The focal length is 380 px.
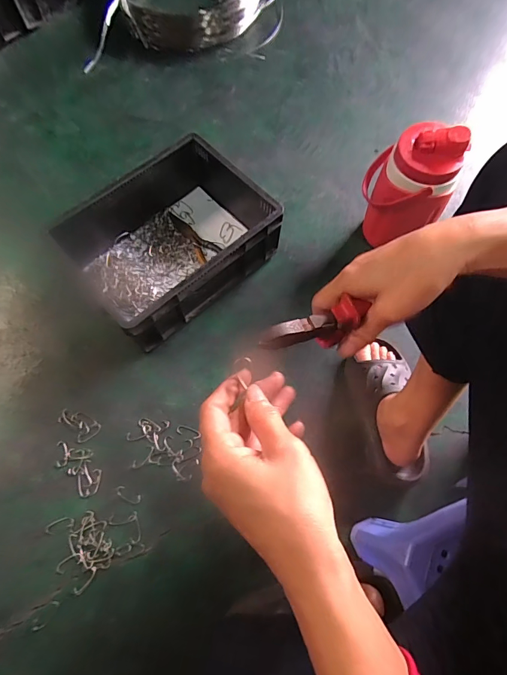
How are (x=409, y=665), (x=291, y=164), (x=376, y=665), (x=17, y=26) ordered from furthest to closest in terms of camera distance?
(x=17, y=26)
(x=291, y=164)
(x=409, y=665)
(x=376, y=665)

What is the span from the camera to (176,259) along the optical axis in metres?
0.751

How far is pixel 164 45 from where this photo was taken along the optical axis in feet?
3.249

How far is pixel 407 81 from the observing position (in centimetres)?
96.3

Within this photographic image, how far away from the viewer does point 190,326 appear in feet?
2.230

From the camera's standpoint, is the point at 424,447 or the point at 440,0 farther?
the point at 440,0

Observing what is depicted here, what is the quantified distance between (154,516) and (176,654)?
0.615ft

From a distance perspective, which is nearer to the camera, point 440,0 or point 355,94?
point 355,94

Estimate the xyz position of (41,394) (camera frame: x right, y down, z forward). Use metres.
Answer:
(-0.359, 0.099, 0.646)

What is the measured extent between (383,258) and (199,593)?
1.756ft

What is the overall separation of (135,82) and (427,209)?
29.84 inches

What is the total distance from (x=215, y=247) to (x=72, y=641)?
67.0 centimetres

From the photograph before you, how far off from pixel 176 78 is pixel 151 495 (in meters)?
0.928

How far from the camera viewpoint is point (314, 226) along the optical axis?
31.09 inches

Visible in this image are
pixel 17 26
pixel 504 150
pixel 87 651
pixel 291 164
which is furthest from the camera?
pixel 17 26

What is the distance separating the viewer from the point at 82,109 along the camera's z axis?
3.015 feet

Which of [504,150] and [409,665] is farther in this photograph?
[504,150]

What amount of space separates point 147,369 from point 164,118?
1.976 ft

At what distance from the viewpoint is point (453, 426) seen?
0.620 m

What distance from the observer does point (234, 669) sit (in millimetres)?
494

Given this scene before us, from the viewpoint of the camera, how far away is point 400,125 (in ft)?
2.991

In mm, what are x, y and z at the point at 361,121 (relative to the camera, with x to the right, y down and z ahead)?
(244, -484, 900)

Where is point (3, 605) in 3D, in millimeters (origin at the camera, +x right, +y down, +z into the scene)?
(-354, 383, 517)
